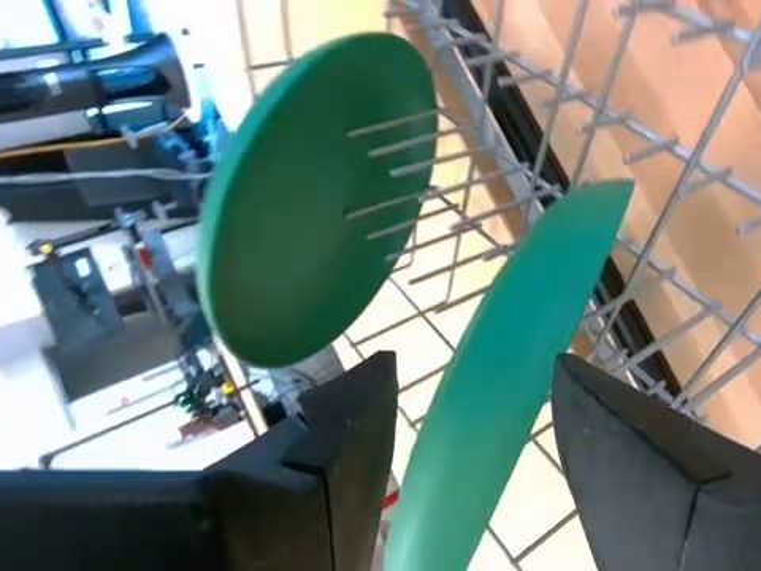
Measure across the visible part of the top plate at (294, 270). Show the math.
True size ≈ 22.8 cm
Opposite edges: (244, 360), (384, 34)
Size in the image = √((384 − 244)² + (360 − 34)²) = 355 px
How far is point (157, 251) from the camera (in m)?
2.89
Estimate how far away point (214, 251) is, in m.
0.29
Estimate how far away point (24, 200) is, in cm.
359.7
